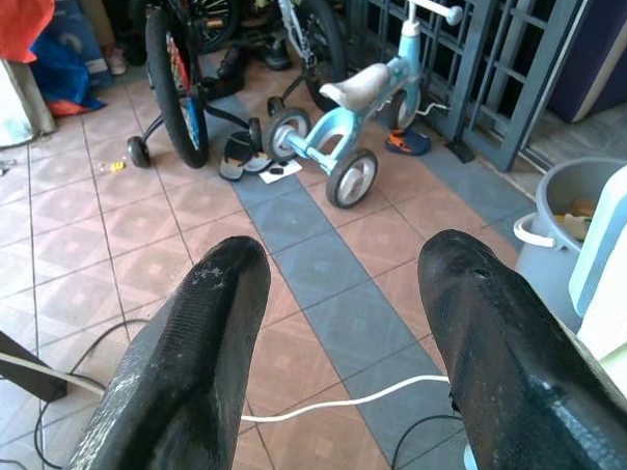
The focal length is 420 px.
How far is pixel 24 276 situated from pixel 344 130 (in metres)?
0.94

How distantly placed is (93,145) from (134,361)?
157.4cm

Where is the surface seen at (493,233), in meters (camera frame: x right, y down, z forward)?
(0.477, -0.003, 1.098)

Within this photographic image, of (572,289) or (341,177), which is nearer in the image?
(572,289)

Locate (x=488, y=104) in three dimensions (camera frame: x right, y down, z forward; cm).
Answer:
(51.4, -38.4, 121.2)

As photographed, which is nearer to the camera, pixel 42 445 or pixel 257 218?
pixel 42 445

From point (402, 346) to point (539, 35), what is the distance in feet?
2.79

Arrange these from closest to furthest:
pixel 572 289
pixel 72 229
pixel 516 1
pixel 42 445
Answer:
pixel 572 289 < pixel 42 445 < pixel 516 1 < pixel 72 229

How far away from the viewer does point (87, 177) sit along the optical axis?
1325mm

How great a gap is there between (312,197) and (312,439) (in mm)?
645

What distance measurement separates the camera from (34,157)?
1406 mm

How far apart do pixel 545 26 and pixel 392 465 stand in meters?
1.03

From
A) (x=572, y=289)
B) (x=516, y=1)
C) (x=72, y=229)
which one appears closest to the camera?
(x=572, y=289)

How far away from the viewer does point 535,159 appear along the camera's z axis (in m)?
1.24

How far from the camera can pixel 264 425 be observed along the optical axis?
2.813 ft

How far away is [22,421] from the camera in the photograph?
869 millimetres

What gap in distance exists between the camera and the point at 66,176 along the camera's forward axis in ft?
4.38

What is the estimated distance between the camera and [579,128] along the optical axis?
4.328 ft

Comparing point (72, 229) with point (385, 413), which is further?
point (72, 229)

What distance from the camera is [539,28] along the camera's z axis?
40.89 inches

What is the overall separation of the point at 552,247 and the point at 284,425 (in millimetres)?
617

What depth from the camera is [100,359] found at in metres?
0.94

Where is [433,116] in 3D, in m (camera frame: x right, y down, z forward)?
(0.390, -0.385, 1.347)
